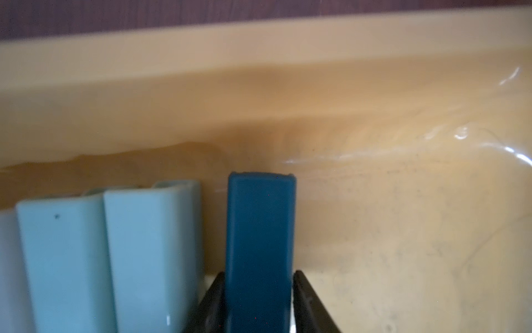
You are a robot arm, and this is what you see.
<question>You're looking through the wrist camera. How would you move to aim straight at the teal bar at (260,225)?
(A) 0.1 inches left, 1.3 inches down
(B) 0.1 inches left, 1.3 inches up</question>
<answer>(B) 0.1 inches left, 1.3 inches up</answer>
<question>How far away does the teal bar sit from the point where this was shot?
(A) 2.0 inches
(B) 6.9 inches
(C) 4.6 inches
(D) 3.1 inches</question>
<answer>(D) 3.1 inches</answer>
